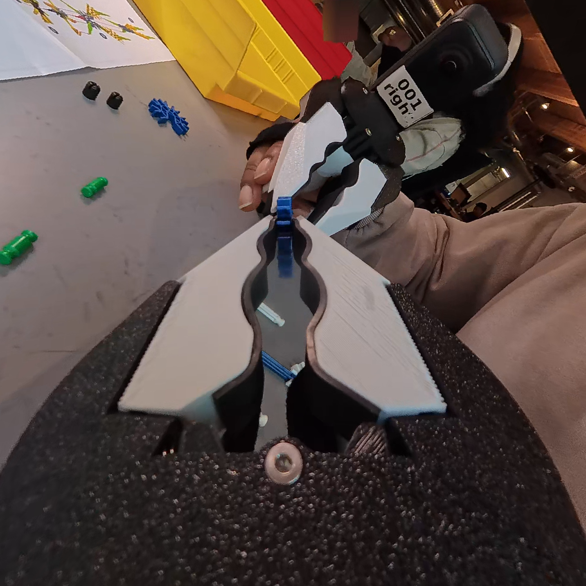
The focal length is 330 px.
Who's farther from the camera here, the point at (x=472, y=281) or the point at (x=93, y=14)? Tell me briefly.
The point at (x=472, y=281), I'd say.
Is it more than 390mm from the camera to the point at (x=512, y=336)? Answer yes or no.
No
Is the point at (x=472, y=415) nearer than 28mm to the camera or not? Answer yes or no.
No
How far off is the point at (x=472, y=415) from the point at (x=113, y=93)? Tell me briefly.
approx 290mm
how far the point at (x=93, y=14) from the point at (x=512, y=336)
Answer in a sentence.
I get 495mm.
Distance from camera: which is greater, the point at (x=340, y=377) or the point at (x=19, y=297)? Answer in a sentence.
That's the point at (x=19, y=297).
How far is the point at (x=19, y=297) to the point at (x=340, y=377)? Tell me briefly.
roughly 134mm
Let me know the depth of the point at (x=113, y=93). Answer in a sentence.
The point at (x=113, y=93) sits about 228mm away.
